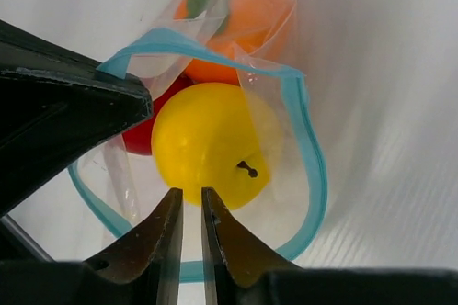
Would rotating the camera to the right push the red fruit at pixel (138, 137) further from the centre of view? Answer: yes
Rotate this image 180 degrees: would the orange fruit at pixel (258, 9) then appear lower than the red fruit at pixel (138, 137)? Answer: yes
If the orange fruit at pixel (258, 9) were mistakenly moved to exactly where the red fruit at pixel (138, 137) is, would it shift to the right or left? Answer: left
